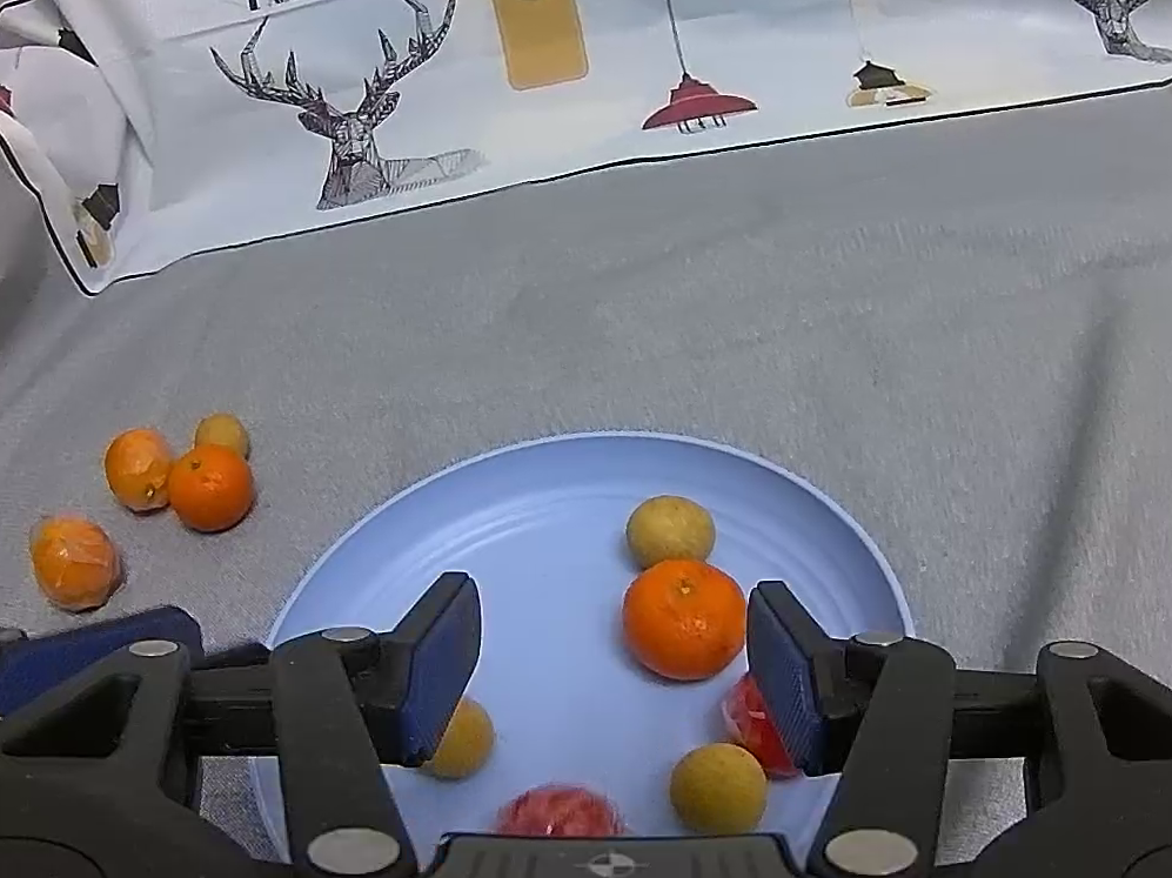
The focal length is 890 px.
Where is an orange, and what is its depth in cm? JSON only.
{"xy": [684, 612], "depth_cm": 25.2}
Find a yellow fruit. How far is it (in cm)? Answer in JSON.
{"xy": [717, 788], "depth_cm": 21.0}
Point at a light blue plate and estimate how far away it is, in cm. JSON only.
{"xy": [535, 517], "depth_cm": 32.0}
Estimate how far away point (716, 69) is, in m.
0.620
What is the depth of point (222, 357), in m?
0.457
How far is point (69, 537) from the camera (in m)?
0.309
